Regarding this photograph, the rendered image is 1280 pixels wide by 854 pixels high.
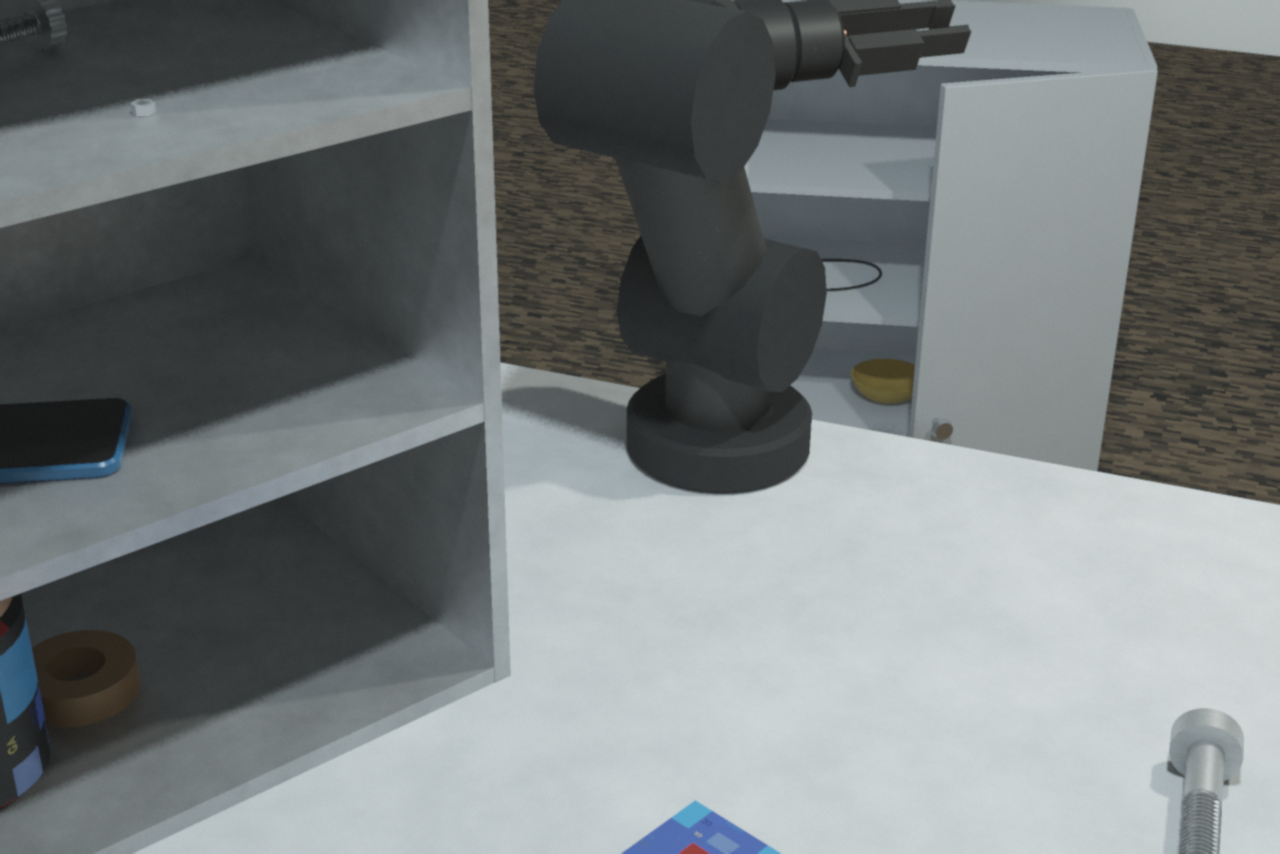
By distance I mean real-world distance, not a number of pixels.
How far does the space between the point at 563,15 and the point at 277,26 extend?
0.586ft

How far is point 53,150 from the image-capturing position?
0.788 metres

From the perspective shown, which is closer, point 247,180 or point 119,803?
point 119,803

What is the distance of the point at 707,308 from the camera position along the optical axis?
117.4cm

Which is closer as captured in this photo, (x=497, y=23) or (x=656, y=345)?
(x=656, y=345)

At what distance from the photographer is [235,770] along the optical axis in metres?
0.953

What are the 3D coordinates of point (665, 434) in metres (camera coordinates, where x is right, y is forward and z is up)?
(0.017, 1.227, -0.005)

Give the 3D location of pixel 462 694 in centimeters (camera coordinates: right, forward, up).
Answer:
(-10.1, 102.6, -15.3)

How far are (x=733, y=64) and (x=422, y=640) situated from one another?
0.381 meters

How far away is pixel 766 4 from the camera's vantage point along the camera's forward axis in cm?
138.7

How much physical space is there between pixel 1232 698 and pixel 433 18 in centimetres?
58.7

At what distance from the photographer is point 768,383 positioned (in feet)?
3.916

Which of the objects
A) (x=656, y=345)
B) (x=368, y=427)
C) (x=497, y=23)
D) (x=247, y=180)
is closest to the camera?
(x=368, y=427)

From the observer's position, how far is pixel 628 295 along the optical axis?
3.956 ft

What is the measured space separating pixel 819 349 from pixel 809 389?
0.130m

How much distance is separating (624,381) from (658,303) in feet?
7.049

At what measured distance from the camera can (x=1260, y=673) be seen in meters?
1.053

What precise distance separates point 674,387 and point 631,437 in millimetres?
49

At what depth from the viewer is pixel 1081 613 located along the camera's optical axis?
1.105m

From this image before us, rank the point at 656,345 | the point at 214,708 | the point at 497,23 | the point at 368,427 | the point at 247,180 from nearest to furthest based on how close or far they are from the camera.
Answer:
1. the point at 368,427
2. the point at 214,708
3. the point at 247,180
4. the point at 656,345
5. the point at 497,23

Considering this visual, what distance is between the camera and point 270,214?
107.9cm

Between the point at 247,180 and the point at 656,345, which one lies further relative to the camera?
the point at 656,345

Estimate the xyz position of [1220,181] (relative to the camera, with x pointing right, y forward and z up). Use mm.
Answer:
(1377, 4265, 582)
